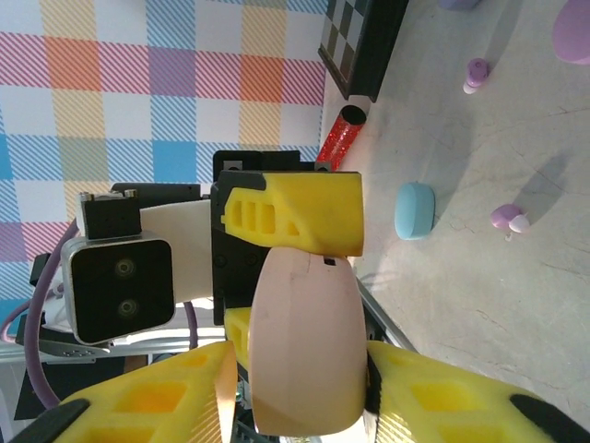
[request] To tap the lavender-and-pink bud @ (509,219) on the edge nearest to the gripper, which edge should the gripper aim for, left or right as seen by the camera?
[reply] left
[request] To grab the lavender-and-pink bud @ (509,219), should the gripper move toward the right or left side of the image?
[reply] right
[request] Was the camera aimed too far left to have the light-blue case @ (415,210) centred?
[reply] yes
[request] If the light-blue case @ (415,210) were slid sideways to the farther side edge of the photo, which edge would it reach, left or right?
[reply] left
